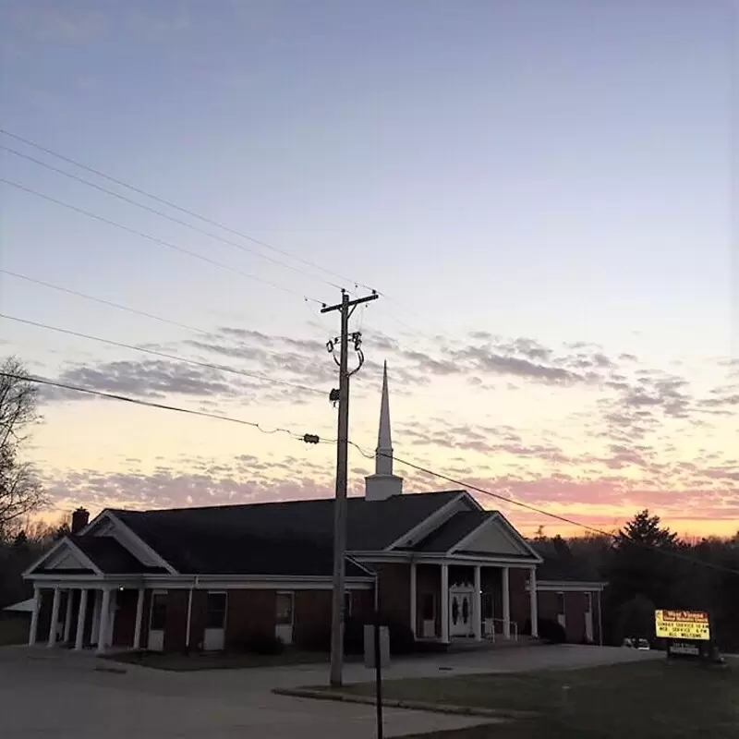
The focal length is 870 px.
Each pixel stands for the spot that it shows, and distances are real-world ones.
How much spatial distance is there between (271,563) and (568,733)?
21.9m

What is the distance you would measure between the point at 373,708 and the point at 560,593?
3117 centimetres

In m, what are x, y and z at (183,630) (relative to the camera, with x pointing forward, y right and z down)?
(32.75, -6.99, 9.79)

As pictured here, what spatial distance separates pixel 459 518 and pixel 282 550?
9.42 metres

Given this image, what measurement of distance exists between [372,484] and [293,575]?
41.2ft

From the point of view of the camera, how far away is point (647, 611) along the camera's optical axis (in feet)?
221

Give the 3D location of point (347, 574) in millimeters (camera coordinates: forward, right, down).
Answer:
(38969, -969, 9136)

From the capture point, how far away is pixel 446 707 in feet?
63.6

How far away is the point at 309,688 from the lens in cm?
2284

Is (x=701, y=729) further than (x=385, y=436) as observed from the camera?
No

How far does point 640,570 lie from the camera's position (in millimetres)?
73438

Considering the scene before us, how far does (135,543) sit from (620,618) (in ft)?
148

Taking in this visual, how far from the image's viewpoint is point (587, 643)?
4969 centimetres

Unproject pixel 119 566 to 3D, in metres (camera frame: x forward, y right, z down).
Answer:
(34.66, -9.92, 7.83)

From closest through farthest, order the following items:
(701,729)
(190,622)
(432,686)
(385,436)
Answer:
1. (701,729)
2. (432,686)
3. (190,622)
4. (385,436)

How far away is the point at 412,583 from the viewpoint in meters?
40.1

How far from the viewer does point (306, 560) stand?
3856cm

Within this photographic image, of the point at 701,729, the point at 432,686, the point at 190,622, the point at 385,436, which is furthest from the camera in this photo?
the point at 385,436

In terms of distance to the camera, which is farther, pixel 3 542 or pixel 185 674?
pixel 3 542

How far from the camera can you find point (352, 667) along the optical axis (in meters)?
30.3

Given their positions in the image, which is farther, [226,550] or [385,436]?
[385,436]

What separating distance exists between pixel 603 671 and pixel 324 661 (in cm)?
1014

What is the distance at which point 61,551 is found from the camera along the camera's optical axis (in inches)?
1447
